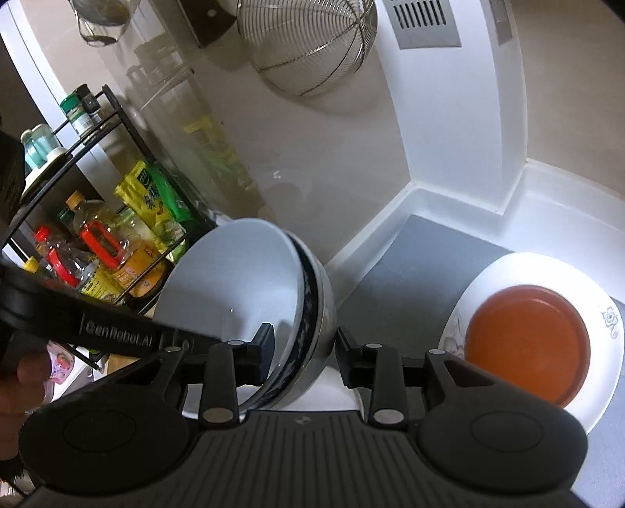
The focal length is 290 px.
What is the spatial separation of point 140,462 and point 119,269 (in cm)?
52.0

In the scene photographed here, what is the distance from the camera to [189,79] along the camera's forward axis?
185mm

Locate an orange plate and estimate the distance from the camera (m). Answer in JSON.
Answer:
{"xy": [527, 339], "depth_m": 0.229}

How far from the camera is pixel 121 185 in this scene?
16.20 inches

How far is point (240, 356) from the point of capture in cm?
10.2

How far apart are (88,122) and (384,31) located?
494 millimetres

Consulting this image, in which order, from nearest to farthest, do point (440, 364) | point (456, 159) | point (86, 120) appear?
point (440, 364)
point (456, 159)
point (86, 120)

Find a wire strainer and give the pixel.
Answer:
[308,43]

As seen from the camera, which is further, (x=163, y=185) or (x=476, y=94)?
(x=163, y=185)

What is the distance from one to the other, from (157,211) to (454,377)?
0.520m

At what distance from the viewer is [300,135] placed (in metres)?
0.263

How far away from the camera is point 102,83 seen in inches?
16.20

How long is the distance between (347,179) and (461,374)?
28.4 centimetres

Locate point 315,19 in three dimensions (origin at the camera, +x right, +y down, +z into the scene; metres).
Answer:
(0.008, -0.194, 0.170)

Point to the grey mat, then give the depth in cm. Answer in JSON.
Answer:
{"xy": [409, 273], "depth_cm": 35.7}

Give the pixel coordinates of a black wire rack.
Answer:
(134,133)

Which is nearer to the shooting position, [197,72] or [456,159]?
[197,72]

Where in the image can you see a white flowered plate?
[598, 312]

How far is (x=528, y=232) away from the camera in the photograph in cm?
32.2

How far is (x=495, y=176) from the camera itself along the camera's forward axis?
0.937 ft

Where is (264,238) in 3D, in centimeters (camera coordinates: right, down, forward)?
(-2.3, -1.5, 16.9)

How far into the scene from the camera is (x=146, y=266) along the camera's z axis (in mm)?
491
